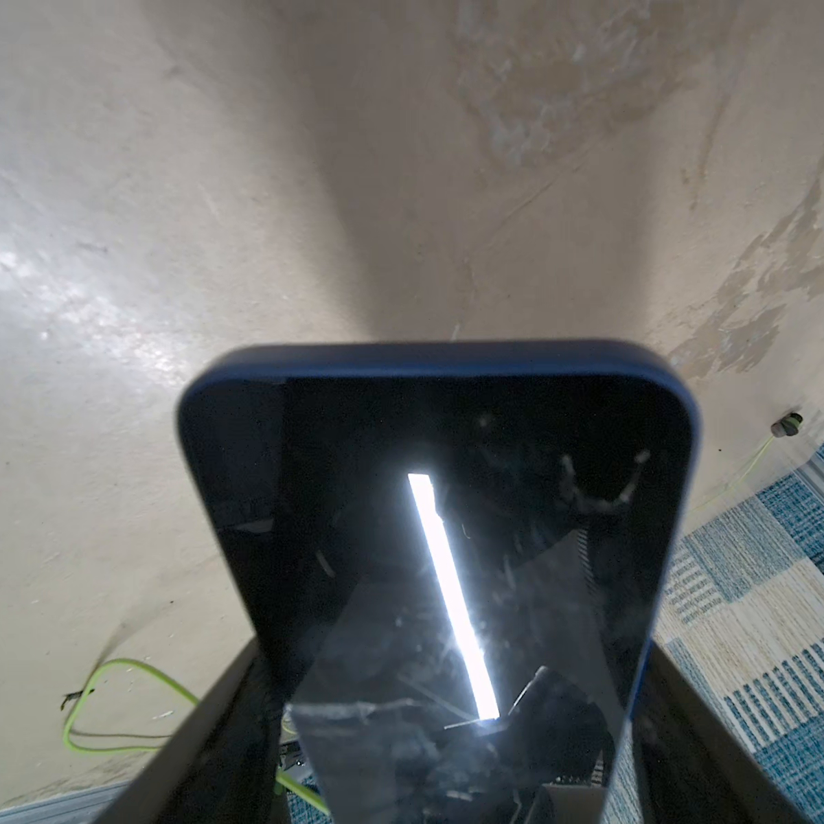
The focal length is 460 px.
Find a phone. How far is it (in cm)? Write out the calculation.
Position in the image: (419, 585)
Edge pixels: (236, 586), (662, 579)
Size in pixels = √((662 − 236)² + (586 − 579)²) = 426 px
Real size ≈ 7.2 cm
Distance = focal length × real size ÷ size in pixels = 460 × 7.2 ÷ 426 = 7.8 cm
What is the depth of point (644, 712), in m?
0.09
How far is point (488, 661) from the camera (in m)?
0.09
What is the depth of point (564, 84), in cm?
10.2
